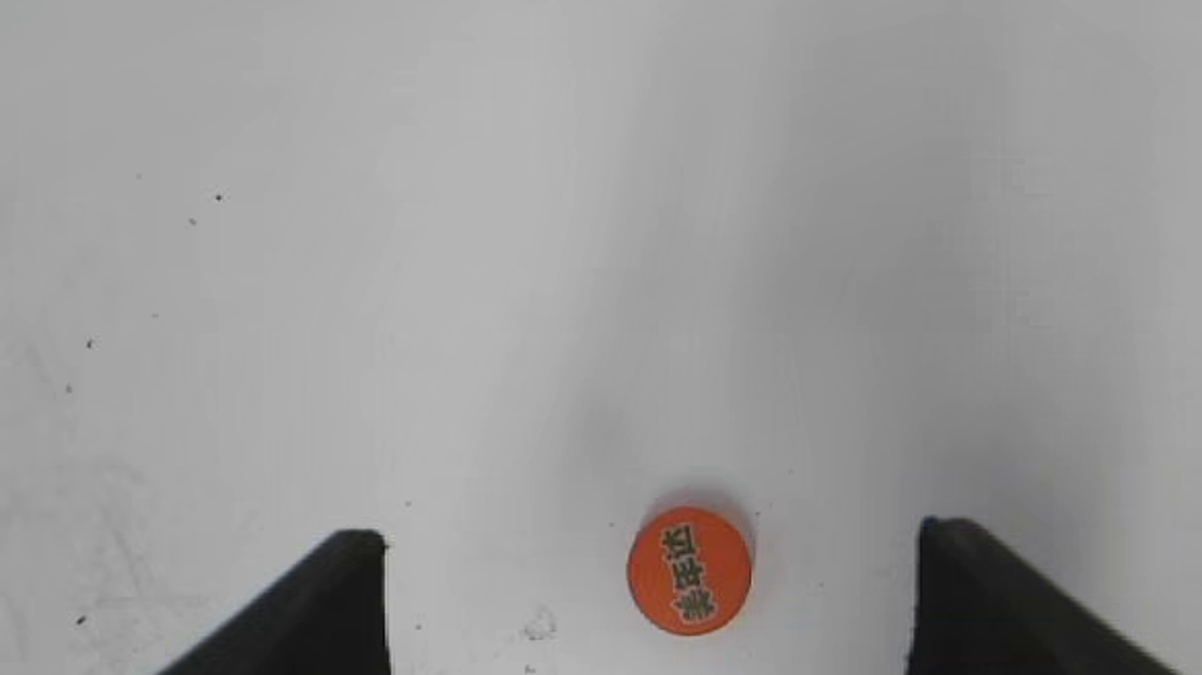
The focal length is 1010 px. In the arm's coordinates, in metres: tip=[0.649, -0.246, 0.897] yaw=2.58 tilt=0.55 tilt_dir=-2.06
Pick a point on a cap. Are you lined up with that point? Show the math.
Cap: pixel (690, 573)
Going straight down, the gripper lands at: (666, 566)
Gap right in the picture ≈ 0.006 m
Gap up in the picture ≈ -0.001 m
Picture right, in the arm's axes = (cos(yaw), sin(yaw)) = (cos(2.58), sin(2.58)) = (-0.846, 0.533)
Picture up, in the arm's axes = (-sin(yaw), cos(yaw)) = (-0.533, -0.846)
Move = gap right * picture right + gap up * picture up = 0.006 * (-0.846, 0.533) + (-0.001) * (-0.533, -0.846) = (-0.005, 0.004) m
Goal = tip + move = (0.649, -0.246) + (-0.005, 0.004) = (0.644, -0.242) m
Distance to move = sqrt((-0.005)^2 + 0.004^2) = 0.006 m
Lined up (within 0.02 m)? 0.006 < 0.02, so yes
